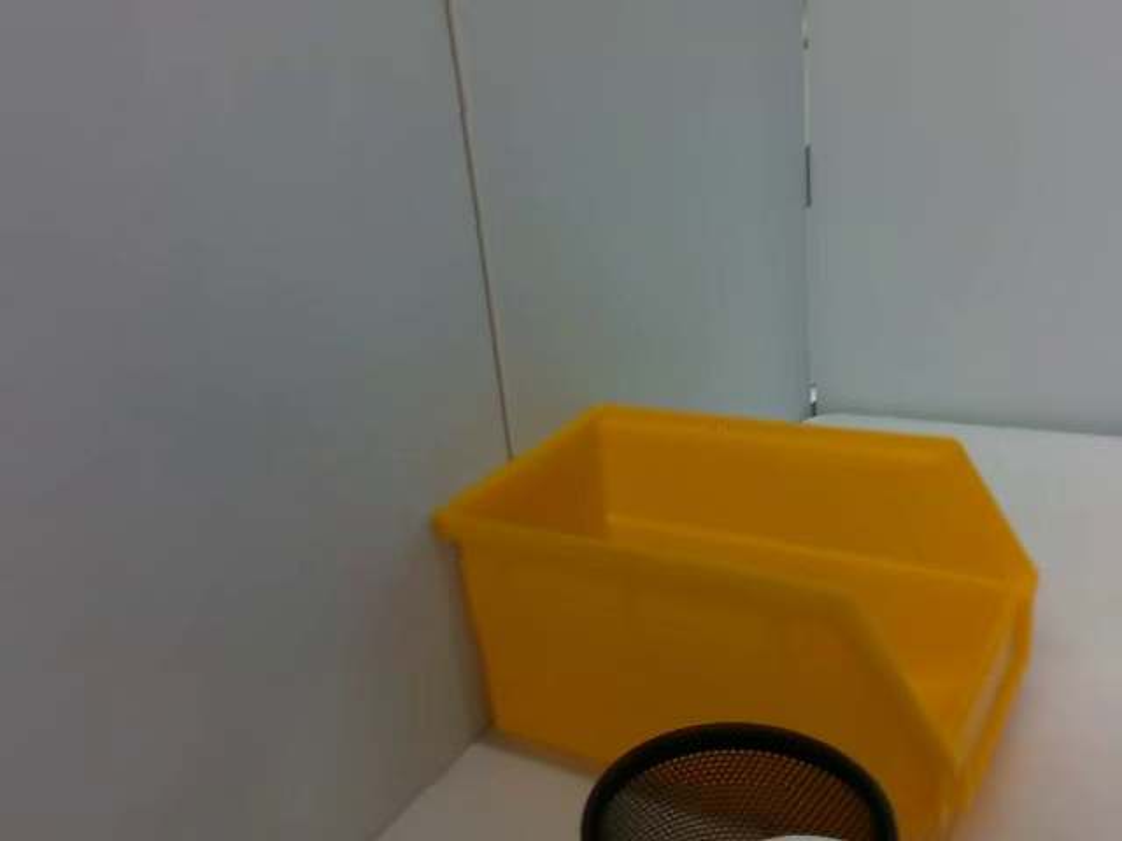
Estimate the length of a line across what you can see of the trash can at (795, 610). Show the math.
Actual size ≈ 25.4 cm
Edge pixels: (437, 533), (1028, 661)
Size in the image = √((1028 − 437)² + (661 − 533)²) = 605 px
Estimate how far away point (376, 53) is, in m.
0.399
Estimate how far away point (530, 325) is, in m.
0.503
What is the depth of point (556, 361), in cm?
52.6
